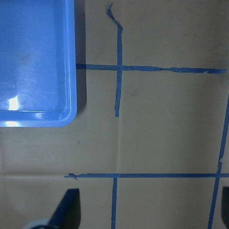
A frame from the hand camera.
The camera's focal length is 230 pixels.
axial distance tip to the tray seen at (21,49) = 11.7 in
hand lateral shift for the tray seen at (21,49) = 8.8 in to the left
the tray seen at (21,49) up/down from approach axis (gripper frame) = 5.5 in up
